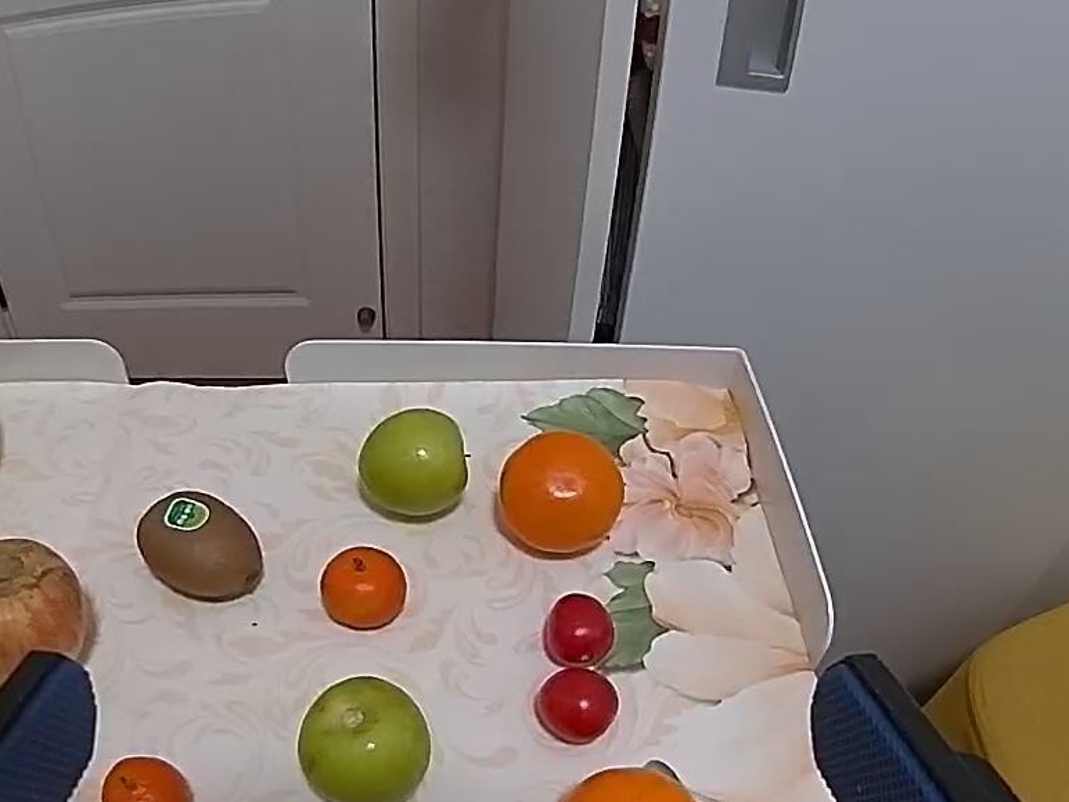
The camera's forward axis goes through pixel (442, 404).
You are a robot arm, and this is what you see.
**What are the camera-frame x, y, z coordinates of the apple, in mm? The axes are x right, y down, z forward.**
(-181, 79, 317)

**Give me the signed offset of the kiwi from the camera along each of the axes x right, y down, z forward, in mm.**
(-114, 59, 378)

